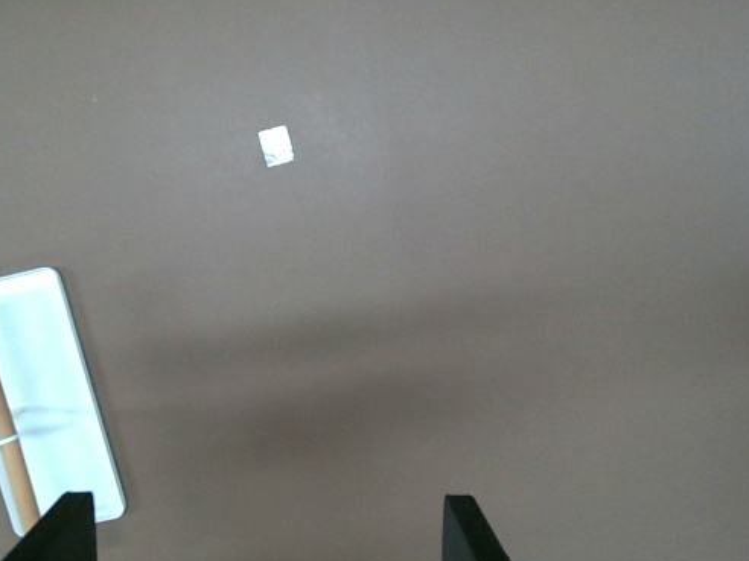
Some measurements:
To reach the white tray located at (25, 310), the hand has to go left.
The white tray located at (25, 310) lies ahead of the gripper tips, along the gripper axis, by 36.7 cm.
